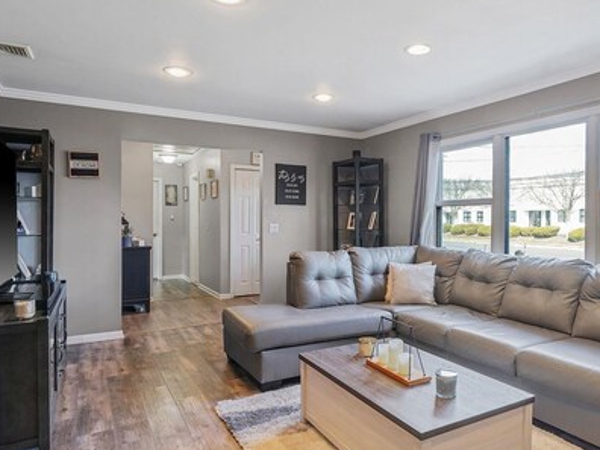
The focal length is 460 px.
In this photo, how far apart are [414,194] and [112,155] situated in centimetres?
306

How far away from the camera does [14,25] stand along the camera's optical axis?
301 cm

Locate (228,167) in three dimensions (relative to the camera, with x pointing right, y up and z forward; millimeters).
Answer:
(-1045, 870, 7311)

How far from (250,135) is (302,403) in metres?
3.48

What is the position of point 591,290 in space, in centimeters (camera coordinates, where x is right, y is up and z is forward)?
(190, -42, 274)

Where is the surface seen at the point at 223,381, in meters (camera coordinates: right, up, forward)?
(-0.54, -1.16, 3.52)

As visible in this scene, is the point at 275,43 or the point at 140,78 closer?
the point at 275,43

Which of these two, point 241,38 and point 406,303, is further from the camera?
point 406,303

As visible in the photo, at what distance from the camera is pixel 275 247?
563cm

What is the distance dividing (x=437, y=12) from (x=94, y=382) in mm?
3417

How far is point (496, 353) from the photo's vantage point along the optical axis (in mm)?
2592

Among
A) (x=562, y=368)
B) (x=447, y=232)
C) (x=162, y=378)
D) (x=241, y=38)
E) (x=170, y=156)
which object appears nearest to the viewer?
(x=562, y=368)

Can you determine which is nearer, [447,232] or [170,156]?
[447,232]

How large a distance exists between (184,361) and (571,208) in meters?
3.44

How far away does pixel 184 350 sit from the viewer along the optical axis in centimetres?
440

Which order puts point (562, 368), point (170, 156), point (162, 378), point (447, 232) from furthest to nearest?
point (170, 156)
point (447, 232)
point (162, 378)
point (562, 368)

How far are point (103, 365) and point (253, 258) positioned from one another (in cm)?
372

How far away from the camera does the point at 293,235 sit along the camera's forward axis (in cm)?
573

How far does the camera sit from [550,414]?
91.0 inches

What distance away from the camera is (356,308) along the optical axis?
3.76 metres

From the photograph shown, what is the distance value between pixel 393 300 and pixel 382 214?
178cm

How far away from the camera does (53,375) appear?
295cm

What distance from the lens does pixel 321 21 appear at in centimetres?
270
